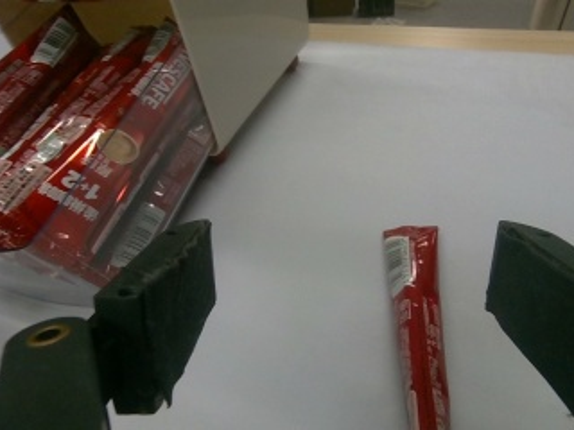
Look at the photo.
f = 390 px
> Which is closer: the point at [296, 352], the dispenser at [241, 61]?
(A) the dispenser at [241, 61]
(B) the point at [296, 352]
B
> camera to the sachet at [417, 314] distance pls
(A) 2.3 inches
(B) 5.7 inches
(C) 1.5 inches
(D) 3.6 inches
B
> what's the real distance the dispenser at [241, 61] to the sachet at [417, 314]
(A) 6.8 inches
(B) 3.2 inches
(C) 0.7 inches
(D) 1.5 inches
A
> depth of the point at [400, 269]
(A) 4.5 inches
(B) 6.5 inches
B
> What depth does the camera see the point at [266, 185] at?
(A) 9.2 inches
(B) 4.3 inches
A
